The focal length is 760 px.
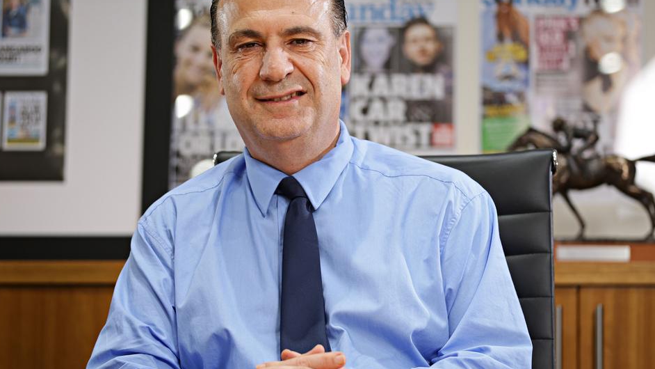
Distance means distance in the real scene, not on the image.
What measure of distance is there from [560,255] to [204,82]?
4.41 ft

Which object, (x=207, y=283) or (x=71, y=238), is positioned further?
(x=71, y=238)

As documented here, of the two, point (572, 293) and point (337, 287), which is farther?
point (572, 293)

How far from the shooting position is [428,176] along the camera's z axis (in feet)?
4.72

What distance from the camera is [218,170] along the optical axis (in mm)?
1542

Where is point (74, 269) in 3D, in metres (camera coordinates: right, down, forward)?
(-0.75, 0.25, 2.24)

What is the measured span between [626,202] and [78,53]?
6.54 ft

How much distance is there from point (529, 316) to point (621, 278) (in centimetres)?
84

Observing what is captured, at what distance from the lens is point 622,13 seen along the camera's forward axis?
107 inches

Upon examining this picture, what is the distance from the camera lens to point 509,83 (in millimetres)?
2712

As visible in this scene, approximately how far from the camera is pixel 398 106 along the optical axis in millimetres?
2718

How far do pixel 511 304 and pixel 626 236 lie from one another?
1.53 m

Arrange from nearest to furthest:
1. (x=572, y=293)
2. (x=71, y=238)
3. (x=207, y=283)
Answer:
1. (x=207, y=283)
2. (x=572, y=293)
3. (x=71, y=238)

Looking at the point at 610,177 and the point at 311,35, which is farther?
the point at 610,177

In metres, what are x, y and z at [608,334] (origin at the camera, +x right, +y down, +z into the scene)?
(0.80, 0.43, 2.20)

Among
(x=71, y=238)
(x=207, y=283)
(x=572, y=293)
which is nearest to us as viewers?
(x=207, y=283)

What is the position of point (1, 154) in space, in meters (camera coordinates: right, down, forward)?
(-1.17, -0.11, 2.68)

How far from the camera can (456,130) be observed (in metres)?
2.71

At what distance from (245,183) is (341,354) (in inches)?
18.3

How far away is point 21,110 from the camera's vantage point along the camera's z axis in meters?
2.69

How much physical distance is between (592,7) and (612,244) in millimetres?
894

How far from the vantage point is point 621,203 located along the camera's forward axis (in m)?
2.67

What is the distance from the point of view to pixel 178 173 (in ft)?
8.90
